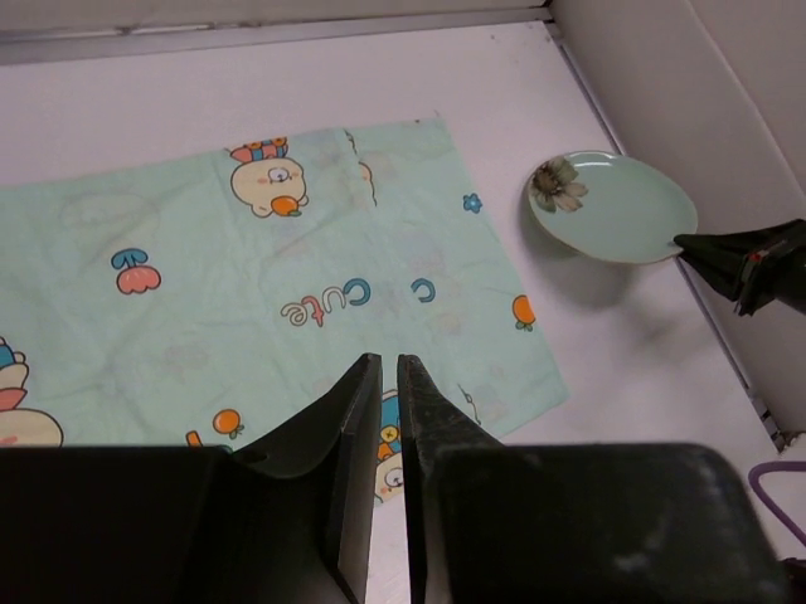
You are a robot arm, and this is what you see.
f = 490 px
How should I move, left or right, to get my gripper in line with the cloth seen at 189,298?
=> left
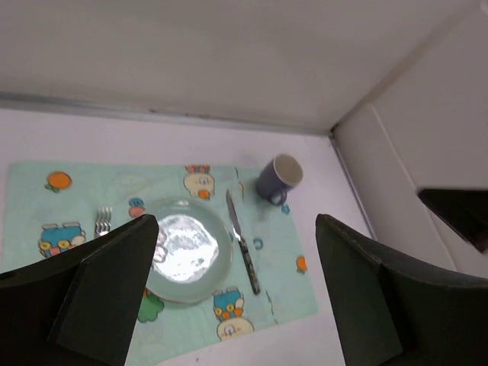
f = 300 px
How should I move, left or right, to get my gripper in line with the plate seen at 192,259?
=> left
